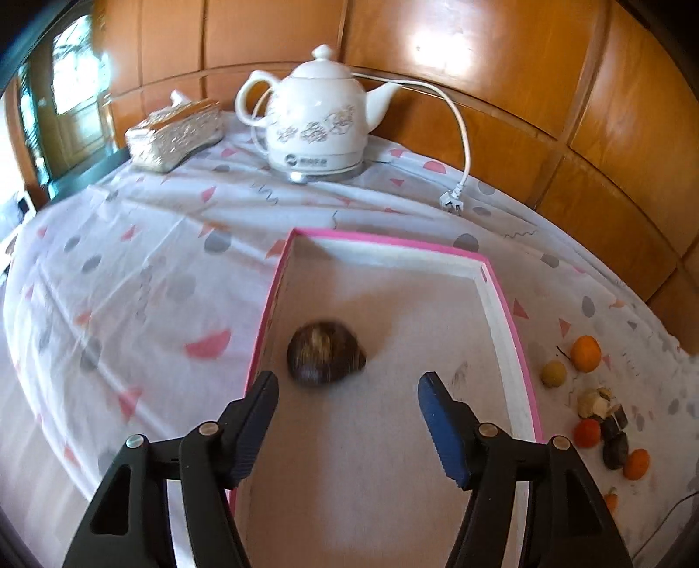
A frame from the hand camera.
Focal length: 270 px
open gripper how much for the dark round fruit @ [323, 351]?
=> 0.046 meters
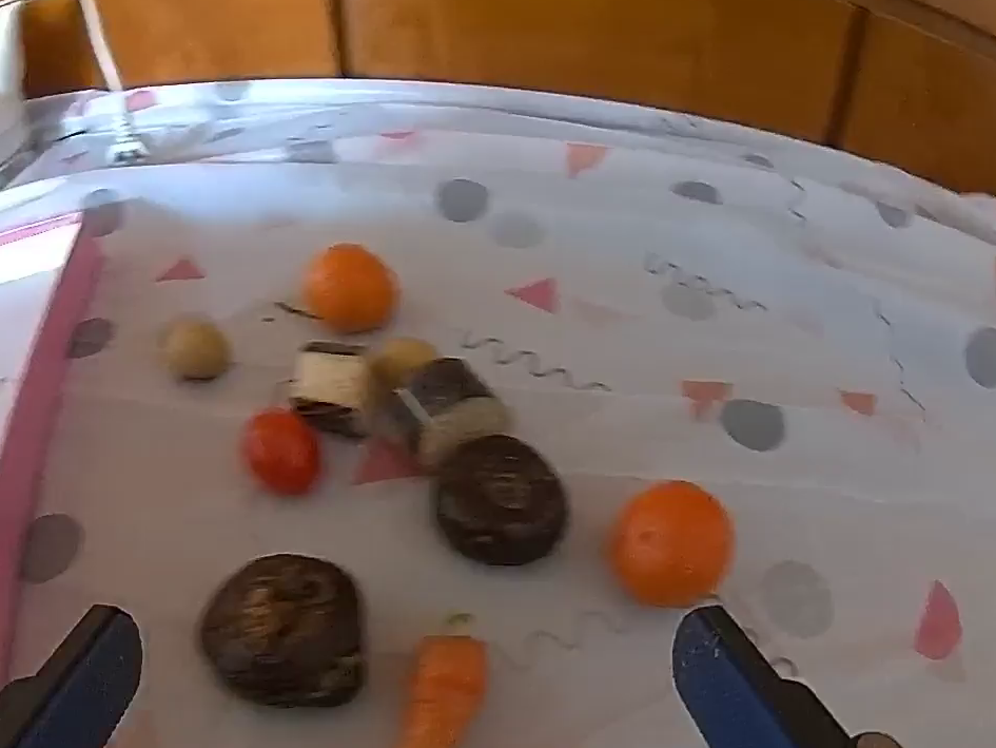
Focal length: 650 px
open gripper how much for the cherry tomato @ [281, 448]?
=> 0.031 meters
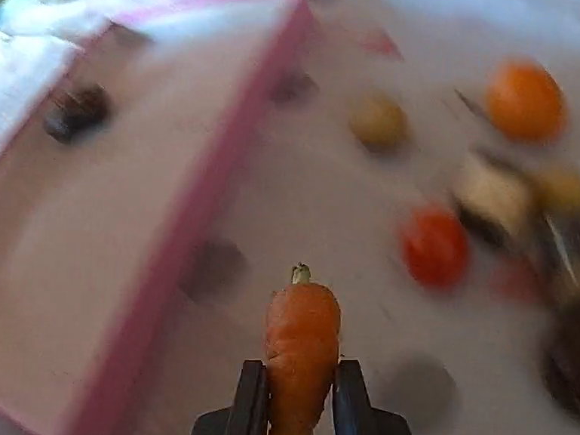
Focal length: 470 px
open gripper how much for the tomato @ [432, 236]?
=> 0.025 meters
